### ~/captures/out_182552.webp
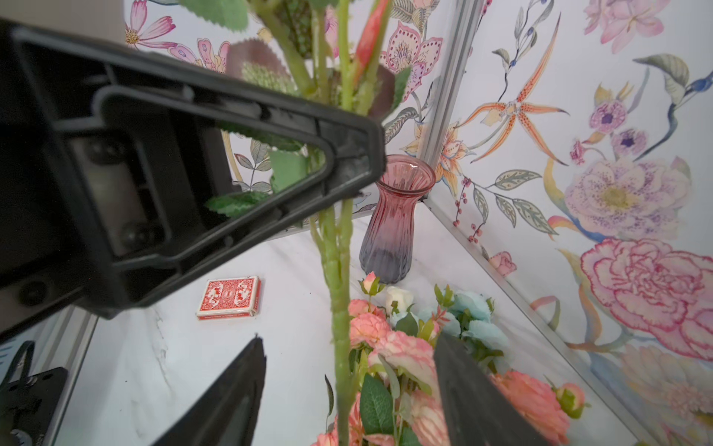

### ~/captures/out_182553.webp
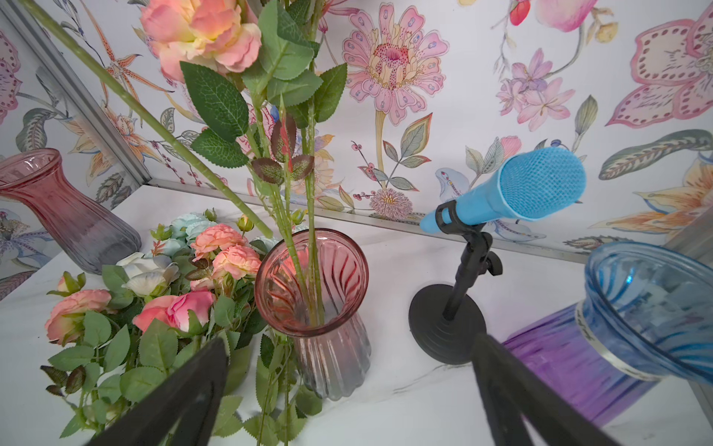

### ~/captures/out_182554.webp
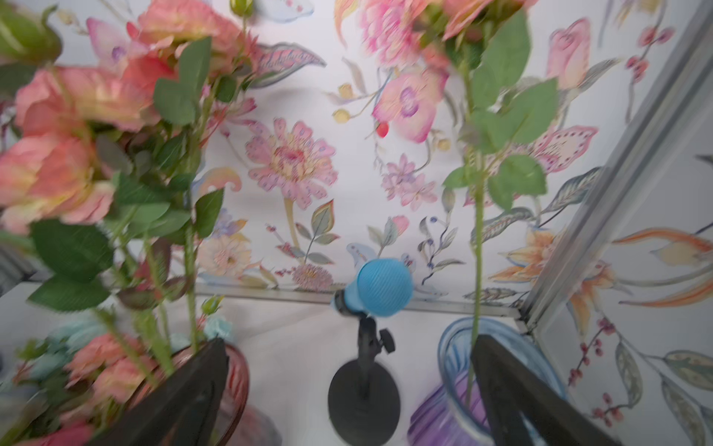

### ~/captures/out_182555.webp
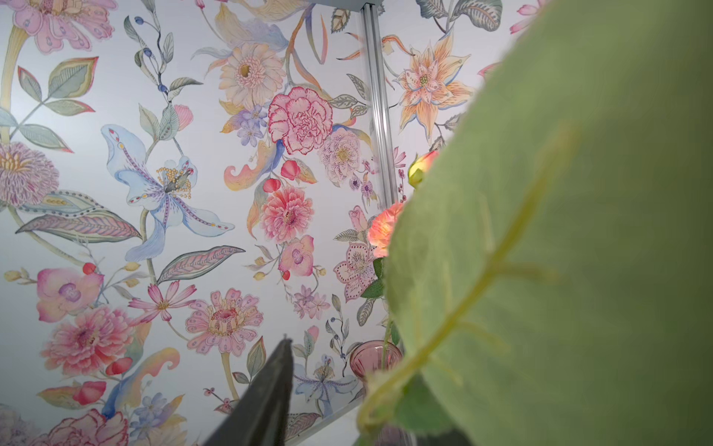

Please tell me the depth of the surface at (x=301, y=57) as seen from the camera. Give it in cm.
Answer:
58 cm.
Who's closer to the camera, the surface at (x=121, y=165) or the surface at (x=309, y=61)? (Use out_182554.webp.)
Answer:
The surface at (x=121, y=165).
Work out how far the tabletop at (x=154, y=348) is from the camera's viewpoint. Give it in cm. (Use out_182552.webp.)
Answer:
39 cm.
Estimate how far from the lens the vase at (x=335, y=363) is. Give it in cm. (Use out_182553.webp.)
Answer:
26 cm.
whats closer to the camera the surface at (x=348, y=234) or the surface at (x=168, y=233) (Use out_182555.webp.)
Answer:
The surface at (x=168, y=233).
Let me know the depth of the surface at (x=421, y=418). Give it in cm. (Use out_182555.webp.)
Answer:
6 cm.
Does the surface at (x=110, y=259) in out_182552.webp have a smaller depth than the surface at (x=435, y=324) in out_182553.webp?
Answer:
Yes.
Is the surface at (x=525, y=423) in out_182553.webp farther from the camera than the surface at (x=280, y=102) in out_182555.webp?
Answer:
No.
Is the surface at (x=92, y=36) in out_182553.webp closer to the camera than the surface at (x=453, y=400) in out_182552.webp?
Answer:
No.
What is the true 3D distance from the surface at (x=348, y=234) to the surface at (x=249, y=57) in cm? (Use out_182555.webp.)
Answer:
44 cm.
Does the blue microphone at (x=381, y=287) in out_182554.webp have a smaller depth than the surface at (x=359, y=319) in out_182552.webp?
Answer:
Yes.
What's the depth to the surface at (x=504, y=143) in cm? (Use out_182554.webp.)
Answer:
21 cm.
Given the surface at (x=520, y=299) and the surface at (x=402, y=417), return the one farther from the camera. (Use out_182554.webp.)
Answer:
The surface at (x=520, y=299).
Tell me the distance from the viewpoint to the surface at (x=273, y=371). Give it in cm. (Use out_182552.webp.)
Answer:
37 cm.
